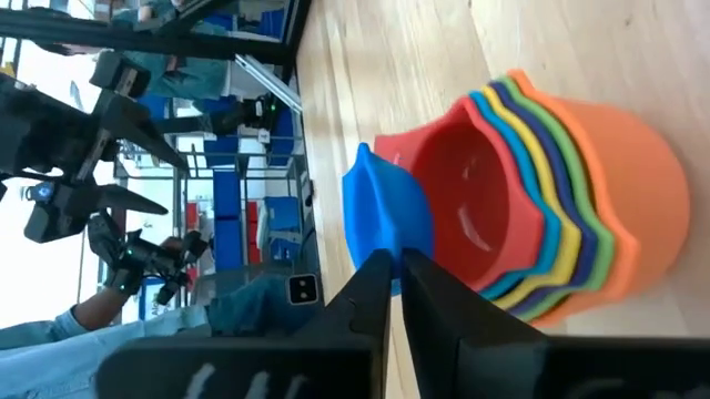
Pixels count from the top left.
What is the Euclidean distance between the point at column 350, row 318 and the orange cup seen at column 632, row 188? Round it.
4 inches
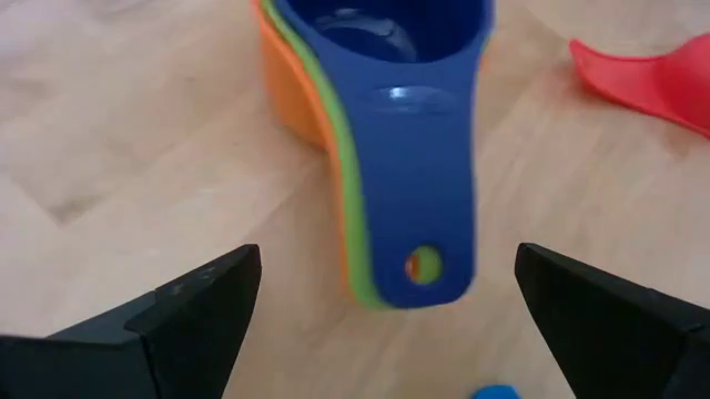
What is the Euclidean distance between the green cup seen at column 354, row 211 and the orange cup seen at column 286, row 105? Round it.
3 inches
